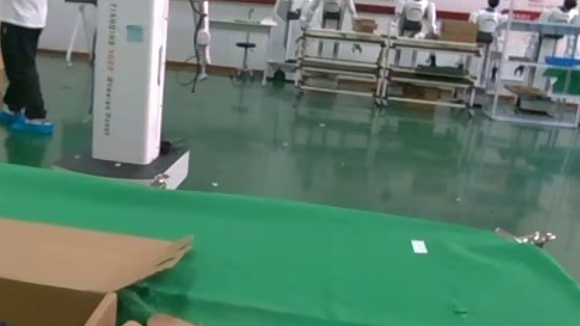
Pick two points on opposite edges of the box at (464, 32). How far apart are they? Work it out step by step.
True size ≈ 34.2 cm
Edge pixels: (442, 29), (477, 34)
Size in the image = √((477 - 442)² + (34 - 29)²) = 35 px
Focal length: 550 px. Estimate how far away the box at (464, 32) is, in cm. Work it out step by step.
Distance from the camera = focal length · true size / size in the image = 550 · 34.2 / 35 = 537.4 cm
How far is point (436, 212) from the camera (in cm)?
303.5
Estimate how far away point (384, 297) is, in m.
0.567
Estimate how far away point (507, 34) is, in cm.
553.9
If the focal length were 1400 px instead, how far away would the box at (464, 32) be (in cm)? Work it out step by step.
Distance from the camera = focal length · true size / size in the image = 1400 · 34.2 / 35 = 1368.0 cm
